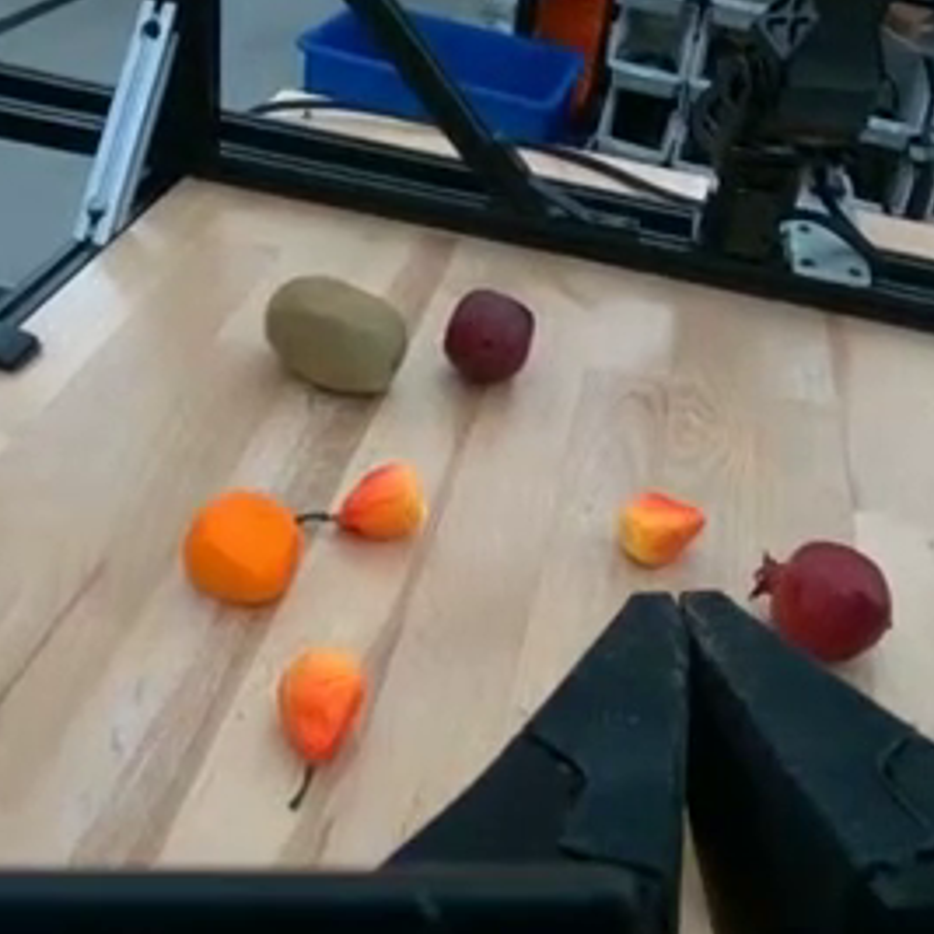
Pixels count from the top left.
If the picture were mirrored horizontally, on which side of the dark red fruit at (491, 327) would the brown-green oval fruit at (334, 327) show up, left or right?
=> Right.
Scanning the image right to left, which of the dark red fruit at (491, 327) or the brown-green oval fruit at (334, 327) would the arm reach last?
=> The brown-green oval fruit.
